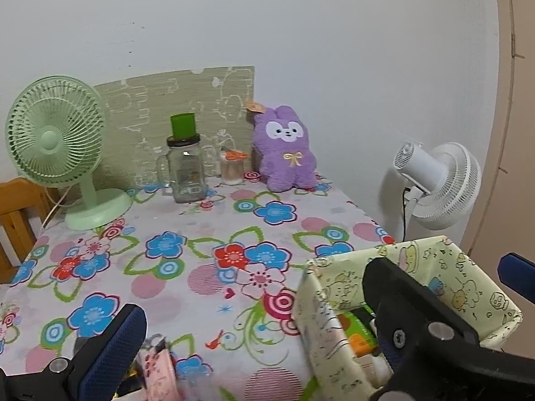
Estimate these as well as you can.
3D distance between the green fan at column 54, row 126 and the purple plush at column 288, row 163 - 0.481m
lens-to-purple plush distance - 0.604m
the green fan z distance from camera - 0.353m
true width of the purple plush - 0.115m
